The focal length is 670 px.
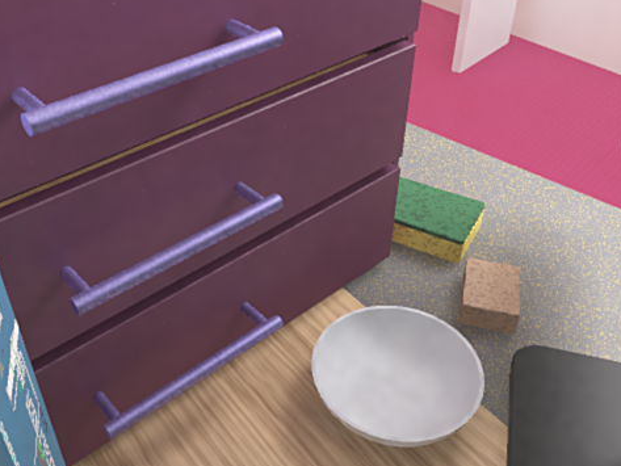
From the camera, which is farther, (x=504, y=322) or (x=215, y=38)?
(x=504, y=322)

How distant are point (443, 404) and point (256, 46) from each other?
323mm

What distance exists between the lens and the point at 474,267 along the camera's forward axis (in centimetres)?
64.2

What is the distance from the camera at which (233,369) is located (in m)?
0.57

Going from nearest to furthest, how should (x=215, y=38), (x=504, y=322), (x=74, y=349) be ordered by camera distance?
(x=215, y=38) < (x=74, y=349) < (x=504, y=322)

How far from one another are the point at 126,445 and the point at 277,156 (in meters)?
0.25

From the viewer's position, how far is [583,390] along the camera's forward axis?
0.55m

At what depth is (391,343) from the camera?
58.3 centimetres

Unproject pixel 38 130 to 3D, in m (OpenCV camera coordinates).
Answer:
(-0.124, -0.047, 0.299)

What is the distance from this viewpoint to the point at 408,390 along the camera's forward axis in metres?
0.55

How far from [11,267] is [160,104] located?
12.4 cm

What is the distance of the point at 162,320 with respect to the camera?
47.9 centimetres

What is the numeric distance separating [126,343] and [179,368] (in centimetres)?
6.8

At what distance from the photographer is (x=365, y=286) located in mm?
653

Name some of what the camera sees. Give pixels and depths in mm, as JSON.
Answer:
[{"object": "box", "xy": [490, 296], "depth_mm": 613}, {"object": "bowl", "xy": [397, 376], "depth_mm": 565}, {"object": "sponge", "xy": [435, 219], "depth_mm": 686}]

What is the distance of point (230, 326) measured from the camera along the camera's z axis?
1.774ft

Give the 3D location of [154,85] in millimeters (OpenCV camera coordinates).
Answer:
(-78, -74, 332)
